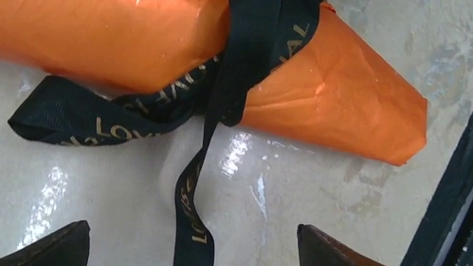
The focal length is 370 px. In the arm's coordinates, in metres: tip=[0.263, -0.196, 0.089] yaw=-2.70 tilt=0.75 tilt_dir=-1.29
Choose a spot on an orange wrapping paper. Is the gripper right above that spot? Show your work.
Orange wrapping paper: pixel (127, 14)
Spot straight below the gripper: (180, 201)
Offset right in the image ≈ -0.024 m
Offset up in the image ≈ 0.084 m
Image right, in the arm's axes = (cos(yaw), sin(yaw)) = (cos(-2.70), sin(-2.70)) = (-0.904, -0.427)
Image up, in the arm's axes = (-sin(yaw), cos(yaw)) = (0.427, -0.904)
Move = offset right × image right + offset up × image up = -0.024 × (-0.904, -0.427) + 0.084 × (0.427, -0.904) = (0.058, -0.066) m
Target = tip + move = (0.263, -0.196) + (0.058, -0.066) = (0.321, -0.262) m
Distance to move = √(0.058² + (-0.066)²) = 0.088 m
Lined up (within 0.02 m)? 0.088 ≥ 0.02, so no
